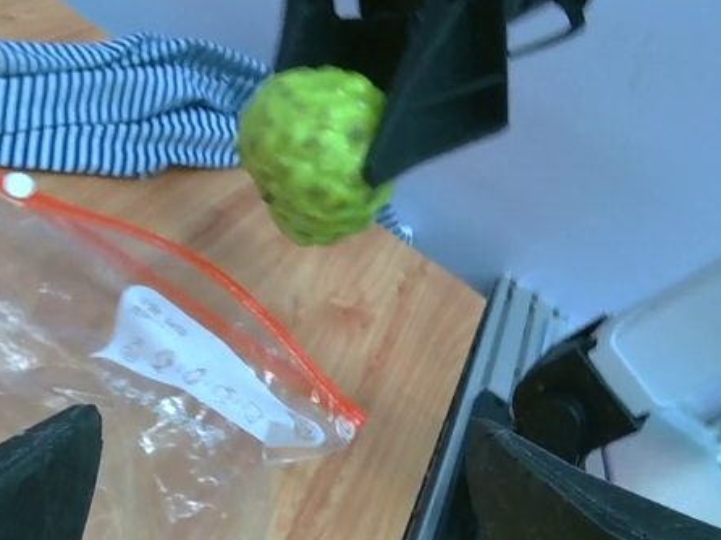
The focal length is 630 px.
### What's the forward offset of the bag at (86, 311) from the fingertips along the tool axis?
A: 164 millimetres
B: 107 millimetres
A

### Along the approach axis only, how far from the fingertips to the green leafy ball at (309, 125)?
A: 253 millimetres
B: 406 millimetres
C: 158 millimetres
C

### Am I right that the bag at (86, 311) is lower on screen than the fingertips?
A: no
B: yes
A

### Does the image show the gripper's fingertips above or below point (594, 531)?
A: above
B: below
A

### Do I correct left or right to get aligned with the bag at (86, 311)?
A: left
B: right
A

